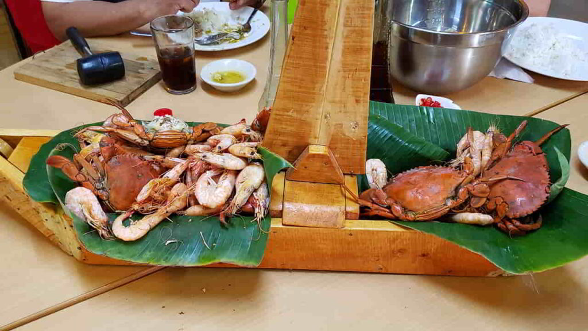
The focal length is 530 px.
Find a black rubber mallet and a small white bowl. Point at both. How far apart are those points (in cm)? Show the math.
Black rubber mallet: pixel (95, 62), depth ≈ 104.7 cm
Small white bowl: pixel (228, 67), depth ≈ 113.4 cm
Difference across the image ≈ 25.3 cm
Depth difference = 113.4 - 104.7 = 8.7 cm
Total distance = √(difference across the image² + depth difference²) = √(25.3² + 8.7²) = 26.8 cm
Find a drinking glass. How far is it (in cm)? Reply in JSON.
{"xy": [175, 52], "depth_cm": 104.9}
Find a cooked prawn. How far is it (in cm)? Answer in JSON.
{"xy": [151, 218], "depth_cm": 67.5}
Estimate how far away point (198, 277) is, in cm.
71.0
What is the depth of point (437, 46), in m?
0.952
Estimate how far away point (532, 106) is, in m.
1.044
